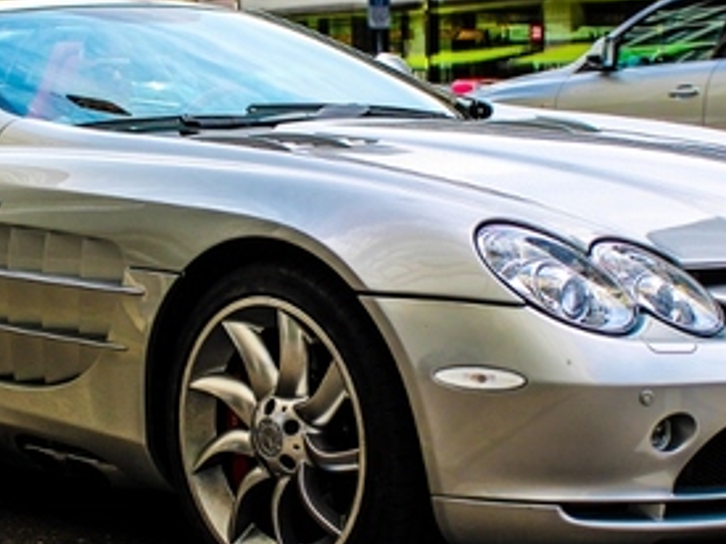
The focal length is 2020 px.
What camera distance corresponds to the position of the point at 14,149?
488cm

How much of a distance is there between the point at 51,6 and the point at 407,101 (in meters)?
1.01

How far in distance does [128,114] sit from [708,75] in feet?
24.0

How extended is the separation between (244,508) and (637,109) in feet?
26.8

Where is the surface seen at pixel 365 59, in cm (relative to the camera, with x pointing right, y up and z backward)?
(1, 62, -589)

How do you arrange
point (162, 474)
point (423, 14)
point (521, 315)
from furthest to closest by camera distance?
point (423, 14) > point (162, 474) > point (521, 315)

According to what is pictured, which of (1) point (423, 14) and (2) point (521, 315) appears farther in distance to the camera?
(1) point (423, 14)

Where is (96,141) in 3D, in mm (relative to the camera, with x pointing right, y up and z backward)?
(-628, 308, -4750)

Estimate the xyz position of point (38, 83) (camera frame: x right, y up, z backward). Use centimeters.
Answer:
(-83, 48, -517)

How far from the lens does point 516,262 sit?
3.85 m

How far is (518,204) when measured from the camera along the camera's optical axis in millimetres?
4031

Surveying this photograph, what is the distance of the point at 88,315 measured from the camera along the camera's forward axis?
14.8ft

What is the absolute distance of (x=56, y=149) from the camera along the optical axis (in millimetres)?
4784

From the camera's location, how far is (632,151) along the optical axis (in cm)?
461

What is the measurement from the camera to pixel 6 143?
4919mm

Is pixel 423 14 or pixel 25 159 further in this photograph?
pixel 423 14

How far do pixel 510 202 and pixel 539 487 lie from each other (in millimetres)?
597

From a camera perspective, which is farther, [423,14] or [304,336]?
[423,14]

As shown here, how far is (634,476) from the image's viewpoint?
378cm

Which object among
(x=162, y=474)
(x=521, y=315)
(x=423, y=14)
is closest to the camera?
(x=521, y=315)

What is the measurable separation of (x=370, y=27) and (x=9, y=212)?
2345cm

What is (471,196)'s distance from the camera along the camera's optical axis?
4054 millimetres

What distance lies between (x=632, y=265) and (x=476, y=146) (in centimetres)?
79
